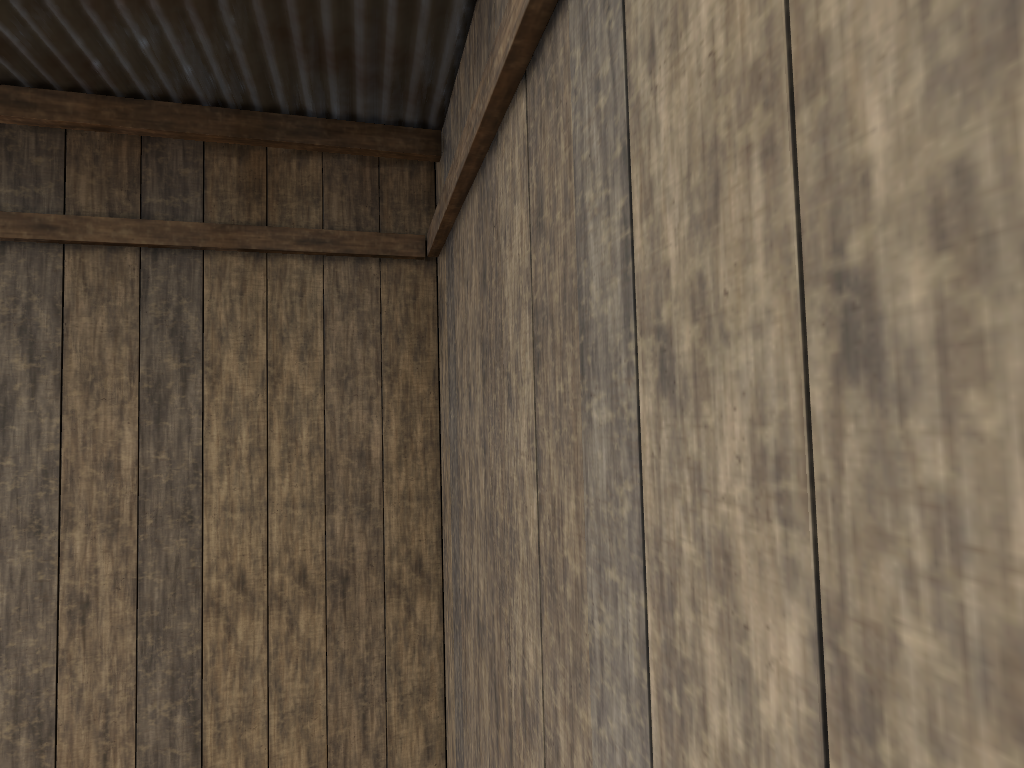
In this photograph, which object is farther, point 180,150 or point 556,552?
point 180,150

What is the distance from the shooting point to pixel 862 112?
30.9 cm

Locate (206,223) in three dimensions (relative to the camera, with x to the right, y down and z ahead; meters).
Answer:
(-0.992, -0.521, 1.825)

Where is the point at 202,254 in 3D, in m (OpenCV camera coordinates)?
(-1.021, -0.427, 1.854)

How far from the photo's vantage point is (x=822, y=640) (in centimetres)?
34.6

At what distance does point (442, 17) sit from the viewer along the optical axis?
4.569 feet

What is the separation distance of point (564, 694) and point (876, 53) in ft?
2.601

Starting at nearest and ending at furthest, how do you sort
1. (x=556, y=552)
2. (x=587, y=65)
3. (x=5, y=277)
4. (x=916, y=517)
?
1. (x=916, y=517)
2. (x=587, y=65)
3. (x=556, y=552)
4. (x=5, y=277)

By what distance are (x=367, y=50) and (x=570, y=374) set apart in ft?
4.039

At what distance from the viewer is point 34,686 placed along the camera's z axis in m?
1.670

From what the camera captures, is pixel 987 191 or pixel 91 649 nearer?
pixel 987 191

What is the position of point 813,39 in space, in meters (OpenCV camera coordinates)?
(0.183, -0.210, 0.342)

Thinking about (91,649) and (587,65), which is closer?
(587,65)

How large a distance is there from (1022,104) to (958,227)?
0.051m

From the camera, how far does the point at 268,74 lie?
160.4 centimetres

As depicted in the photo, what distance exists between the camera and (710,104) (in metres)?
0.444

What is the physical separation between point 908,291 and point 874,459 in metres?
0.090

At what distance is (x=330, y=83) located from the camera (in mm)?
1640

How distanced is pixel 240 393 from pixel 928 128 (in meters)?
1.937

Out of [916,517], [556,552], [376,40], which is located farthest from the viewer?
[376,40]

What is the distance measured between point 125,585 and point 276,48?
5.370 feet

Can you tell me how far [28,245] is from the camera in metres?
1.730

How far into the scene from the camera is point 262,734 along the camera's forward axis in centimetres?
181.9
